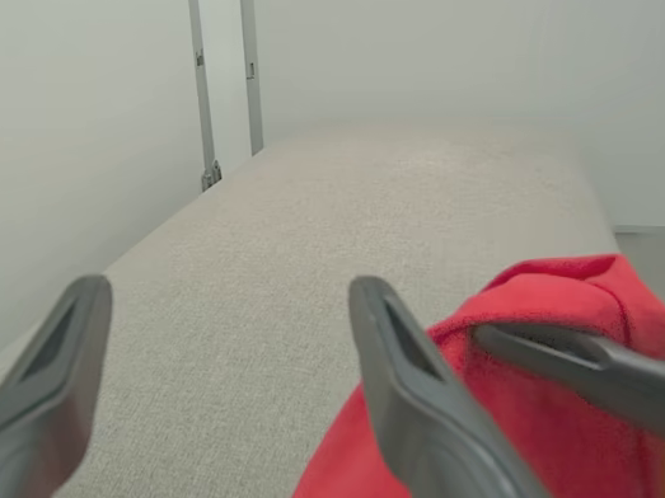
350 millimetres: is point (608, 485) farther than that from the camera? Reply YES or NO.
NO
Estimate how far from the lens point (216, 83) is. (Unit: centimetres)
140.6
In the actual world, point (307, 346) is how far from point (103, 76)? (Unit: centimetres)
79.0
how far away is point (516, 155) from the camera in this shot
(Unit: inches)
37.6
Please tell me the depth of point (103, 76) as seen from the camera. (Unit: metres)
1.048
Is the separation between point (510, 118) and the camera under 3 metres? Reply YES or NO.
YES
